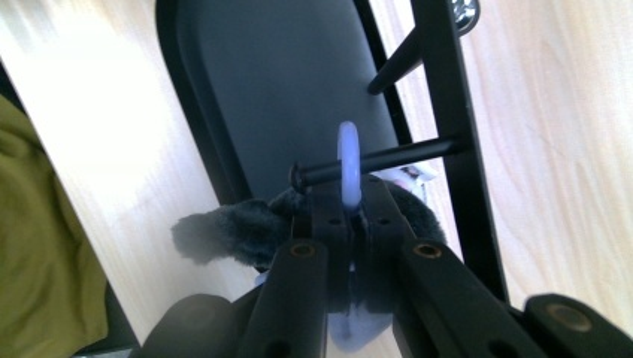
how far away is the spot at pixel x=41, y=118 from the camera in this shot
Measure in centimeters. 28.4 centimeters
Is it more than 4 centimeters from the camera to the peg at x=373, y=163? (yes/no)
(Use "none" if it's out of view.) Yes
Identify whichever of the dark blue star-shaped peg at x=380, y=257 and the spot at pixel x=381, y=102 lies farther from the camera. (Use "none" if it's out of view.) none
